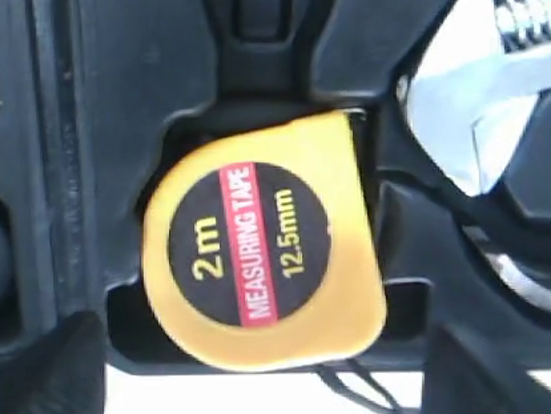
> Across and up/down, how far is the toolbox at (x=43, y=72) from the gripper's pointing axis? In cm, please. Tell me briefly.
It's 4.7 centimeters left and 4.8 centimeters up.
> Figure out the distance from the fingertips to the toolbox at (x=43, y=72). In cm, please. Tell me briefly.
The fingertips are 8.4 centimeters from the toolbox.
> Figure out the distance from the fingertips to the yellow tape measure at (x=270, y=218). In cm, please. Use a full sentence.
The fingertips are 5.3 centimeters from the yellow tape measure at (x=270, y=218).
